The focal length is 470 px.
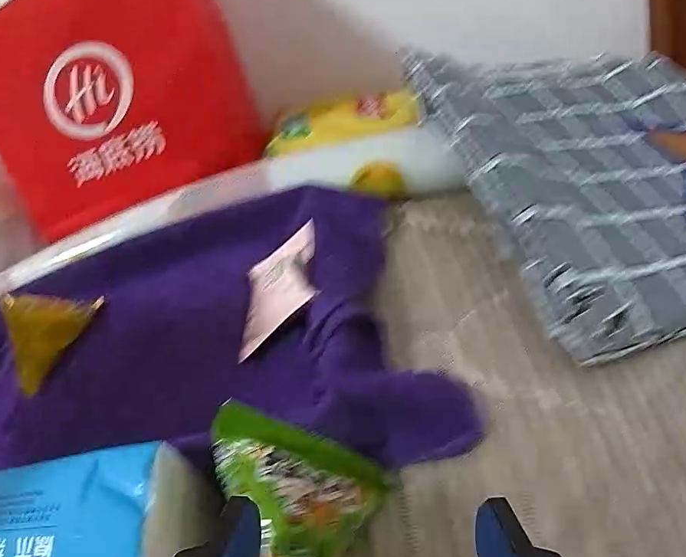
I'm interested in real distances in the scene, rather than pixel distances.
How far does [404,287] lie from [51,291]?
0.287 metres

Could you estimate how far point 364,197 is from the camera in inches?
12.56

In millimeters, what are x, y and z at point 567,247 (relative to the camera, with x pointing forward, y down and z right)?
(216, -20, 110)

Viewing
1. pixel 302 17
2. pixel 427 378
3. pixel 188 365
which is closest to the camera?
pixel 427 378

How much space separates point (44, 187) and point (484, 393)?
411 millimetres

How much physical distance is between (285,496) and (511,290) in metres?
0.179

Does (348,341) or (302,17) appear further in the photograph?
(302,17)

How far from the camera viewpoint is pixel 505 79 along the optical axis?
0.371m

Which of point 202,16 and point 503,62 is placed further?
point 503,62

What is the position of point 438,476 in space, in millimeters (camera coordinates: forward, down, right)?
(175, 79, 38)

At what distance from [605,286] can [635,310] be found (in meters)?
0.018

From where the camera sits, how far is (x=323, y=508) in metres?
0.138

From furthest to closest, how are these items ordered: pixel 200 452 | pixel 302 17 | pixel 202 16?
pixel 302 17, pixel 202 16, pixel 200 452

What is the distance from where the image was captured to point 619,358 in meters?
0.201

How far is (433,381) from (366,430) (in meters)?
0.035

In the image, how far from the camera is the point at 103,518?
12.5cm

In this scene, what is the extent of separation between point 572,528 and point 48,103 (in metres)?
0.460

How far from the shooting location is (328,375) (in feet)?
0.597

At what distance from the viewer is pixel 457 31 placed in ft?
1.440

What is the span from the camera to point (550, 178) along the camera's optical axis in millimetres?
257

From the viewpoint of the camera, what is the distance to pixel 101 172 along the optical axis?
0.374 metres

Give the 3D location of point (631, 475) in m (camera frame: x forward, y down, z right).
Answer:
(0.153, 0.074, 0.118)

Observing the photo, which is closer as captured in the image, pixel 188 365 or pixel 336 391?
pixel 336 391
